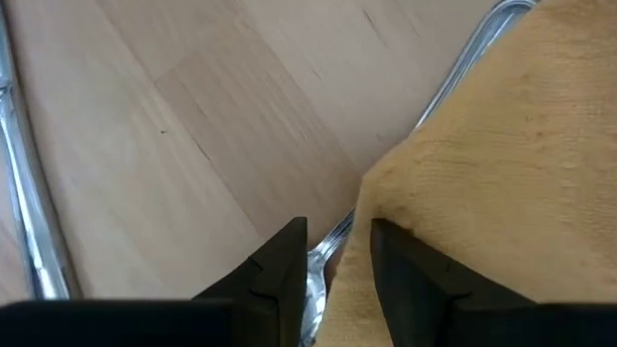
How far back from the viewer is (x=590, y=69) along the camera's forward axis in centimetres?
9.4

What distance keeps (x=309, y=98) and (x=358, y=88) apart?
0.74 inches

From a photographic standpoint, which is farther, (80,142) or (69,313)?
(80,142)

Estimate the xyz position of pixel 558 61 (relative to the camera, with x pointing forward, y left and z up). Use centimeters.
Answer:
(9.7, -7.5, 3.4)

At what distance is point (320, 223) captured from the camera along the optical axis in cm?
12.6

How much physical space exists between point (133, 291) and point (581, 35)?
0.184 meters

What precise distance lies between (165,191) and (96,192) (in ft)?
0.104

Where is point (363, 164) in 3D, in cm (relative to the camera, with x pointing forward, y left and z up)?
(12.3, -2.1, 0.3)

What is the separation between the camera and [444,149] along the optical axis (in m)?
0.100

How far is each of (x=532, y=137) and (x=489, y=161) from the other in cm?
1.5

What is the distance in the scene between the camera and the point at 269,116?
0.127 metres

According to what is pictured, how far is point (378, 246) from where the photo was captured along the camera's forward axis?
93mm

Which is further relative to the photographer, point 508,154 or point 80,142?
point 80,142

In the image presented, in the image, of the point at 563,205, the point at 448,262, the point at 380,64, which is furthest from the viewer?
the point at 380,64

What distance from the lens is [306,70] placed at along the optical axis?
12.4 centimetres

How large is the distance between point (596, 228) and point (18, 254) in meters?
0.221

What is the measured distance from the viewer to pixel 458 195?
0.101 m

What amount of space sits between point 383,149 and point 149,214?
0.098m

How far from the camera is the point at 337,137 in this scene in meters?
0.124

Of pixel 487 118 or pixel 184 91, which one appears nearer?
pixel 487 118

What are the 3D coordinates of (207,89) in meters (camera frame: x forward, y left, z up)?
(0.130, 0.040, 0.033)

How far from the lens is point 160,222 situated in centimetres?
13.5

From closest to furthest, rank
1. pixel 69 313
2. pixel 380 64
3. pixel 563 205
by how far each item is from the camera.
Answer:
pixel 69 313
pixel 563 205
pixel 380 64
